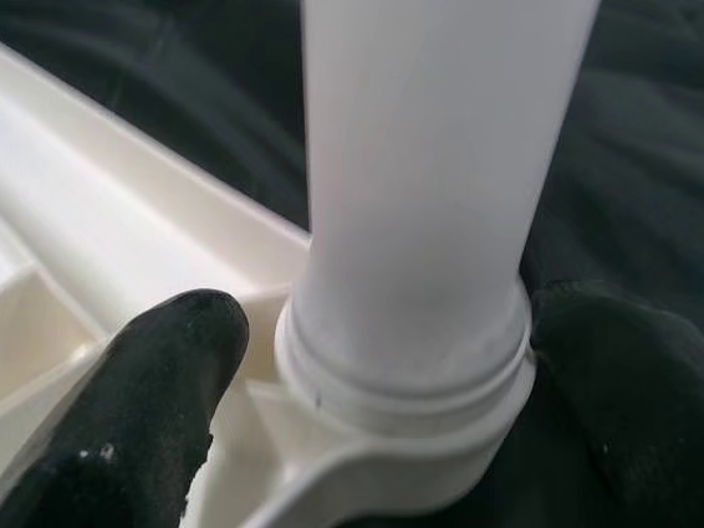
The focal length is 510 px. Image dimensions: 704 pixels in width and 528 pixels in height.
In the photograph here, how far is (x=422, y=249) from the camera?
72mm

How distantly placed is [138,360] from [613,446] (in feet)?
0.225

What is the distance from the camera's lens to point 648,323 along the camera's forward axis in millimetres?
76

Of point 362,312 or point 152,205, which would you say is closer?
point 362,312

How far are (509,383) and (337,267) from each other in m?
0.036

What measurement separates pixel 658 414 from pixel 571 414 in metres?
0.022

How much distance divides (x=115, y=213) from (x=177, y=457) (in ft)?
0.410

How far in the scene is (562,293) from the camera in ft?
0.269

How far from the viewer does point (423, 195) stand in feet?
0.216

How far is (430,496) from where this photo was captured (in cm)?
9.3

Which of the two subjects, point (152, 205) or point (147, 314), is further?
point (152, 205)

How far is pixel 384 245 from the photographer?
0.072m

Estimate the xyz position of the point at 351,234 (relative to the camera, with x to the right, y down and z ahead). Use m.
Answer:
(0.000, -0.004, 0.073)

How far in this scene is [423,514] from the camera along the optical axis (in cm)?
9.6

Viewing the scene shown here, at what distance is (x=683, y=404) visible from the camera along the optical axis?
0.066 meters

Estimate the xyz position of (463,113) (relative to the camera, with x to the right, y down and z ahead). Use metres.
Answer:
(0.013, -0.018, 0.061)

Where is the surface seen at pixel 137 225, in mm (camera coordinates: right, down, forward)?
(-71, -13, 165)

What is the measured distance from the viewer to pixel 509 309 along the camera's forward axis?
83 mm

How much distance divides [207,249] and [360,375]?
8.8 cm

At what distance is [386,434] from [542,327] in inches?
1.20

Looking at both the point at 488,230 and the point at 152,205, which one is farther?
the point at 152,205
